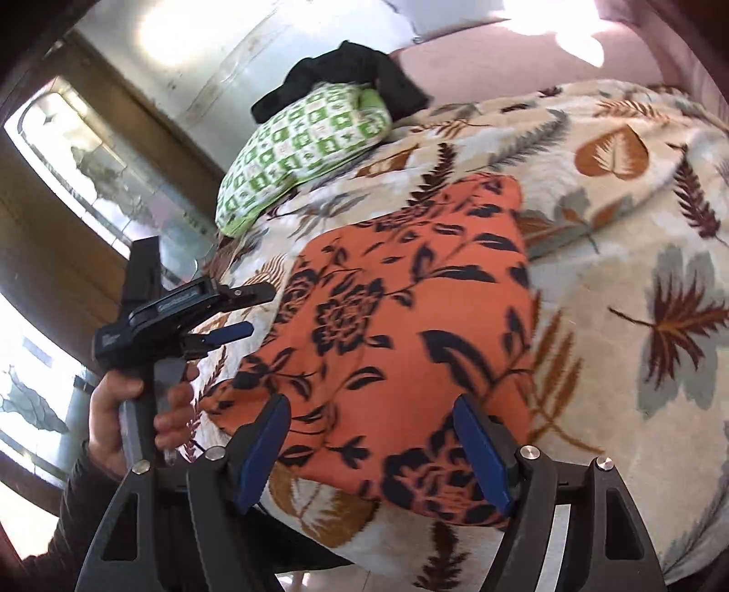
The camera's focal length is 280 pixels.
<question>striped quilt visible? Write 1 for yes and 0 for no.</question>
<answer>0</answer>
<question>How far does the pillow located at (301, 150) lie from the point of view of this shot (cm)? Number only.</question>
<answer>49.4</answer>
